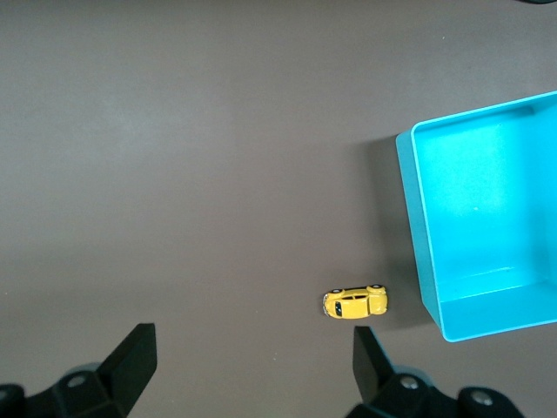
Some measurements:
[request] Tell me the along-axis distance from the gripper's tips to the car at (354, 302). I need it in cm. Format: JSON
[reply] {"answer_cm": 38.1}
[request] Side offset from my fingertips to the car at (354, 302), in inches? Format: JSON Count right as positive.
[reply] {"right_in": 5.4}
